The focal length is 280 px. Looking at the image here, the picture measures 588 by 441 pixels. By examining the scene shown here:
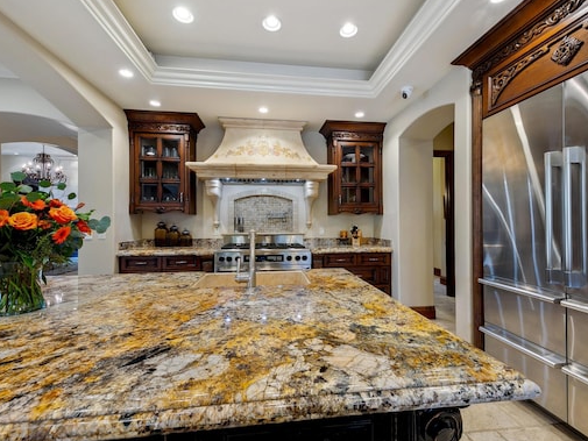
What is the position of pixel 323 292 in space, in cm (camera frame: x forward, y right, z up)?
(142, 15, -37)

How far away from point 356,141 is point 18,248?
3.75m

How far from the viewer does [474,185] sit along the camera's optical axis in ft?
7.55

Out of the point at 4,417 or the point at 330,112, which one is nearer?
the point at 4,417

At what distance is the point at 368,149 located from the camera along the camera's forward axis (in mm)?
4085

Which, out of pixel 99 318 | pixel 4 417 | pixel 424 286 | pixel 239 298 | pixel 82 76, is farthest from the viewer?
pixel 424 286

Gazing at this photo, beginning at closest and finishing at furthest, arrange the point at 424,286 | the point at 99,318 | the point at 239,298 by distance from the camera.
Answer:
the point at 99,318
the point at 239,298
the point at 424,286

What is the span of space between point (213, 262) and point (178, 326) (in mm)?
2518

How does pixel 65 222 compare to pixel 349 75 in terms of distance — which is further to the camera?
pixel 349 75

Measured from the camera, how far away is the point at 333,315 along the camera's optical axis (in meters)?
1.09

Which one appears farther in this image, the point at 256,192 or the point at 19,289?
the point at 256,192

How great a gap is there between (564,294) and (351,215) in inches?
113

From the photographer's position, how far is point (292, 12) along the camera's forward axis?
2.23m

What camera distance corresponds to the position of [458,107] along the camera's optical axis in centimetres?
251

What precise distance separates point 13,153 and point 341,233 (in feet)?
30.4

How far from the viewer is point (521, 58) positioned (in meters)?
1.90

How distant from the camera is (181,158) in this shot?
11.9ft

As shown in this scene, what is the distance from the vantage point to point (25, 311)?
3.67ft

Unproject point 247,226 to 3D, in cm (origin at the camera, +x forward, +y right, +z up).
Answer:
(411, -70, -9)

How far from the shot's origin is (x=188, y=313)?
43.9 inches

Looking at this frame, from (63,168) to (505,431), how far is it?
11028 millimetres

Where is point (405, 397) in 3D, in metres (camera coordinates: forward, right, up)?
(0.62, 0.25, -0.39)

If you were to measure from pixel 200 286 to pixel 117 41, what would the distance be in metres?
2.04
